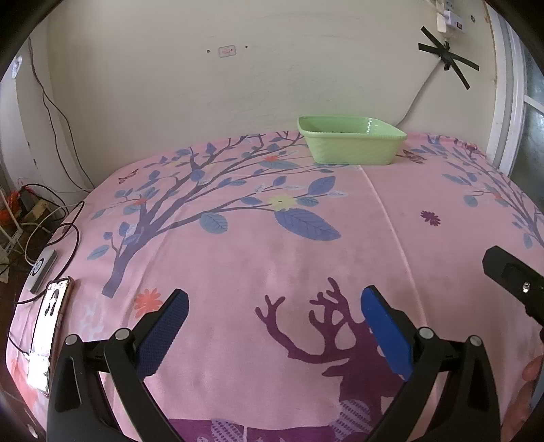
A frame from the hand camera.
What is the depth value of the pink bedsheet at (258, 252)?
About 184 mm.

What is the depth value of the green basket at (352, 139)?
About 256 mm.

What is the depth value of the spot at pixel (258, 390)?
About 101 mm.

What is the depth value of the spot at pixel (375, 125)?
About 344 mm.

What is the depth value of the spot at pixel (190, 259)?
About 186 mm.

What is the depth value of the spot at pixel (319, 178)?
About 267 mm.

